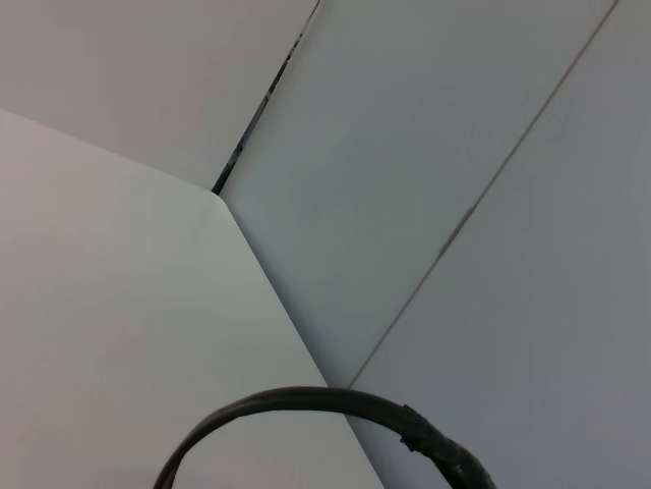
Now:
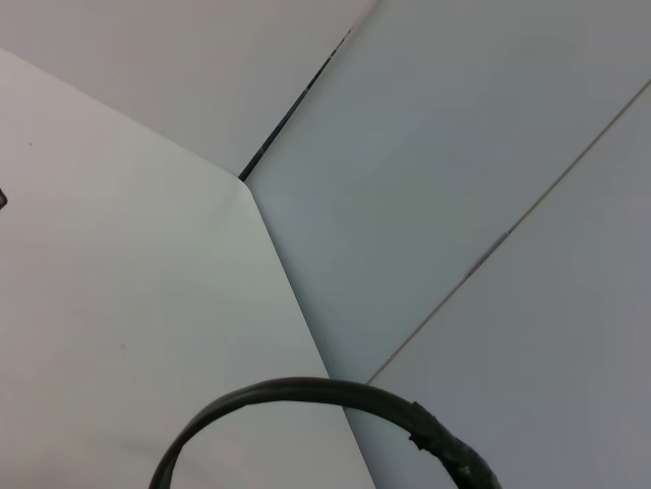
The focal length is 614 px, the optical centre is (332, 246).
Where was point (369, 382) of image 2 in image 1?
[358, 377]
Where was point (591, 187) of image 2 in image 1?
[546, 153]
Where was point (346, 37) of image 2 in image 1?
[299, 39]
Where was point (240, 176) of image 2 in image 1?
[214, 190]
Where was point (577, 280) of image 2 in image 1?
[543, 245]
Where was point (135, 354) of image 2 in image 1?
[118, 373]
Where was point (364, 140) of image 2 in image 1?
[328, 137]
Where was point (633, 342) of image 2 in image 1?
[602, 297]
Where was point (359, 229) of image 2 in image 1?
[333, 226]
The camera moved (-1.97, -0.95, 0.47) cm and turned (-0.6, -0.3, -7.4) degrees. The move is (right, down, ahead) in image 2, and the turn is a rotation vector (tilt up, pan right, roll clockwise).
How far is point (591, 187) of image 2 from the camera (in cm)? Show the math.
Same point in image 1: (546, 153)
Lens distortion: small
With the camera's turn undone = (546, 153) rotated by (0.6, 0.3, 7.4) degrees = (561, 175)
Disparity in x = 561 - 591 = -30 px
Pixels from centre = 561 - 332 = 229 px
Depth = (focal length * move right - pixels from centre * move ahead) / disparity = (614 * (-1.97) - 229 * 0.47) / (-30) = (-1209.58 - 107.63) / (-30) = -1317.21 / (-30) = 43.9 cm
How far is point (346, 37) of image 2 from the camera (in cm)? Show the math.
Same point in image 1: (299, 39)
Lens distortion: small
With the camera's turn undone = (299, 39) rotated by (0.6, 0.3, 7.4) degrees = (330, 30)
Disparity in x = 330 - 346 = -16 px
Pixels from centre = 330 - 332 = -2 px
Depth = (focal length * move right - pixels from centre * move ahead) / disparity = (614 * (-1.97) - (-2) * 0.47) / (-16) = (-1209.58 - (-0.94)) / (-16) = -1208.64 / (-16) = 75.5 cm
